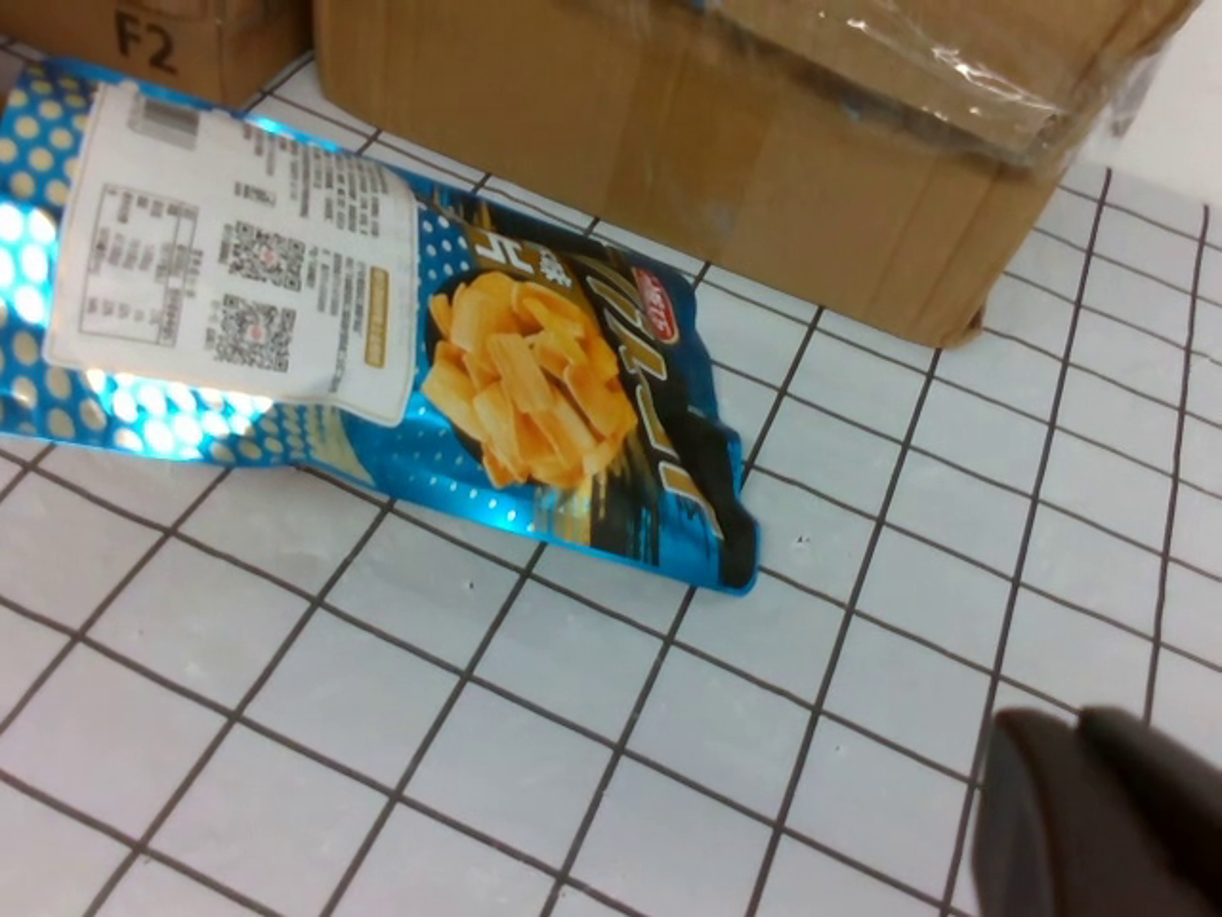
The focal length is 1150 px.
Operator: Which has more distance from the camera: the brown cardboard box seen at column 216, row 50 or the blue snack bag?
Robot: brown cardboard box
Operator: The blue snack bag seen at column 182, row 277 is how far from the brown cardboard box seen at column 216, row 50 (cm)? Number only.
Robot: 18.1
